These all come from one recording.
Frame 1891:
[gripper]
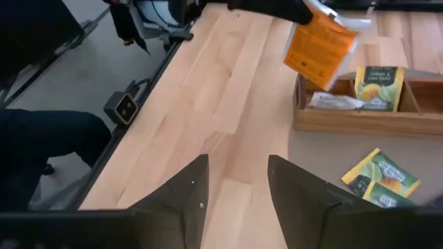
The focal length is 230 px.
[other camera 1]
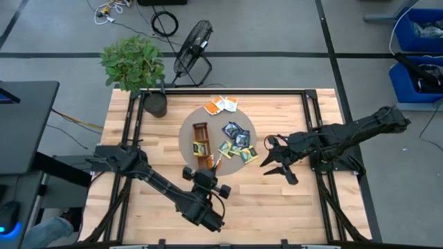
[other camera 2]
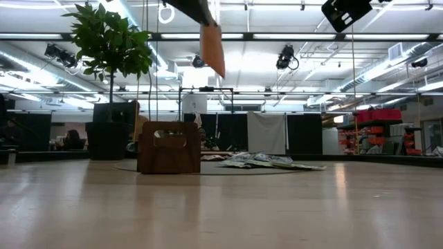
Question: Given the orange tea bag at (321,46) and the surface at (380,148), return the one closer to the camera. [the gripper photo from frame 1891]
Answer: The orange tea bag at (321,46).

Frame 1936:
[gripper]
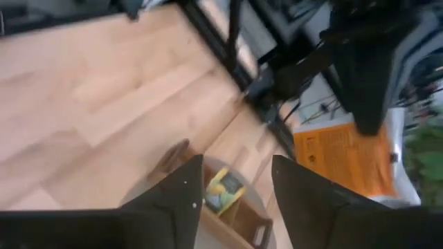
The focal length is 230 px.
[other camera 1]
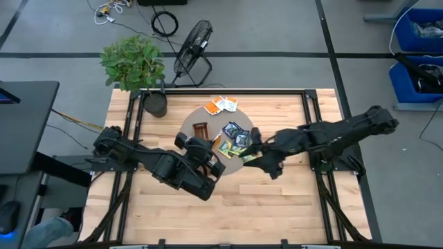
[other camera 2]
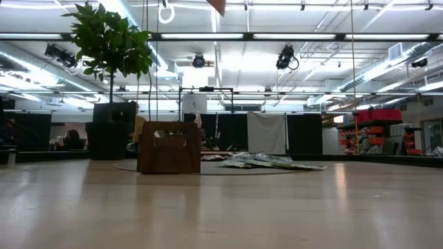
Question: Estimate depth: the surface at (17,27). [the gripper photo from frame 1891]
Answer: 172.5 centimeters.

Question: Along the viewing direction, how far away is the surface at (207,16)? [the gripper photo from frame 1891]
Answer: 60.3 centimeters.

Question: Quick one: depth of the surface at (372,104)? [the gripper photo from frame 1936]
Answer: 15.2 centimeters.

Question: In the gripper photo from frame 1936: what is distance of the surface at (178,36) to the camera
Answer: 56.5 centimeters.

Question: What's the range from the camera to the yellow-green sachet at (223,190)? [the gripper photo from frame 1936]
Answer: 41.5 centimeters.

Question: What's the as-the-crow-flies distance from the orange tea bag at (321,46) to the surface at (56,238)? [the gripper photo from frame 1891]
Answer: 24.0 centimeters.

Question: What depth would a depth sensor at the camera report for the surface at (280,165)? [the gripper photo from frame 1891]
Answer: 9.2 centimeters.

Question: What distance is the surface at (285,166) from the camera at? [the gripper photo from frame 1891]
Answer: 9.0 centimeters.

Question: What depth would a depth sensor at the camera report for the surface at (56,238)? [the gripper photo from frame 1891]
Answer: 3.5 centimeters.

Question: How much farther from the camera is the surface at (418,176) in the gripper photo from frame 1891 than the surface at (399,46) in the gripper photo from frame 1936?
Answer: 16.6 centimeters.

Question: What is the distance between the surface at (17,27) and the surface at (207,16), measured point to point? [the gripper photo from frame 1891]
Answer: 195.7 centimeters.

